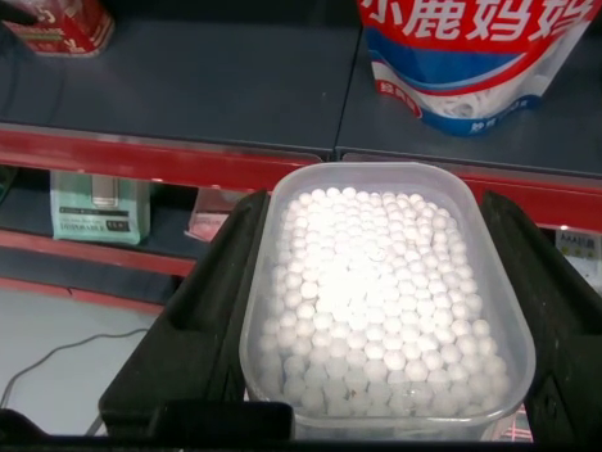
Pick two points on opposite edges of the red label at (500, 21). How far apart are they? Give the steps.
Real size ≈ 13.2 cm
Opposite edges: (362, 21), (587, 21)
Apparent size = 587 - 362 = 225 px
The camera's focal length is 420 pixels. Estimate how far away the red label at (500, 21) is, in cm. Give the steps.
Depth = focal length × real size / apparent size = 420 × 13.2 / 225 = 24.6 cm
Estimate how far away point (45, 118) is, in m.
0.36
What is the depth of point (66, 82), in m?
0.38
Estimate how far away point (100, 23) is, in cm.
39.1
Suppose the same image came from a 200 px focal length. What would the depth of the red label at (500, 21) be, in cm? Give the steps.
Depth = focal length × real size / apparent size = 200 × 13.2 / 225 = 11.7 cm
